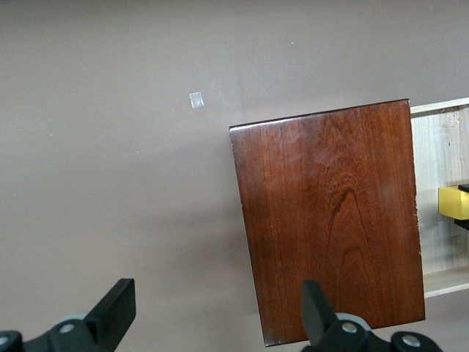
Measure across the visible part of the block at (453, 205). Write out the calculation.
Physical size ≈ 5.3 cm
Edge pixels: (453, 186), (453, 217)
Size in the image = 217 - 186 = 31 px
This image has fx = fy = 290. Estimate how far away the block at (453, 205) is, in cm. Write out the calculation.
Depth = focal length × physical size / size in the image = 290 × 5.3 / 31 = 49.6 cm
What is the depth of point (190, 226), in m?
0.624
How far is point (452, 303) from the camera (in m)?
0.664
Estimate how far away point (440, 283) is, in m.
0.504
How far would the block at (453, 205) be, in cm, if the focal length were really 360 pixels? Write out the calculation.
Depth = focal length × physical size / size in the image = 360 × 5.3 / 31 = 61.5 cm
